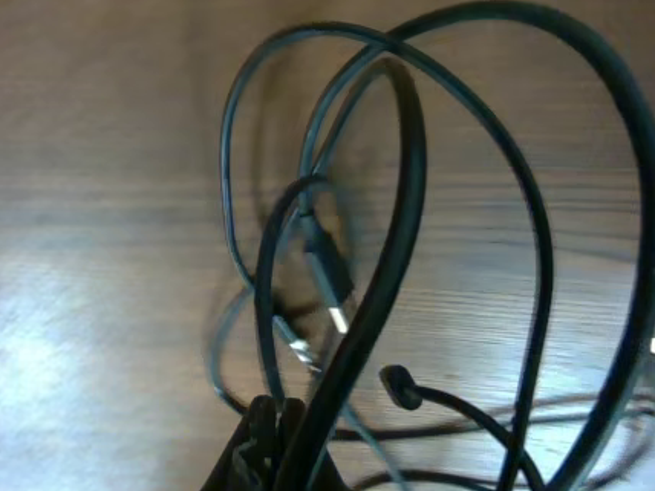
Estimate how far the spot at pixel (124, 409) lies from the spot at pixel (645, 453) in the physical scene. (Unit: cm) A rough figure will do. They're about 25 cm apart.
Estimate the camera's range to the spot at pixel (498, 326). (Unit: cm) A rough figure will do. Its depth is about 21 cm.
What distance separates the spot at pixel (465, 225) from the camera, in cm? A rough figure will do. It's roughly 19 cm from the lens.
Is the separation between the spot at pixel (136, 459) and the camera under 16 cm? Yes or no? no
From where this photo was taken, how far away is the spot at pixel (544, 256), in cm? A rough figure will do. 20 cm from the camera.
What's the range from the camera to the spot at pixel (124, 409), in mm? That's 234 mm.
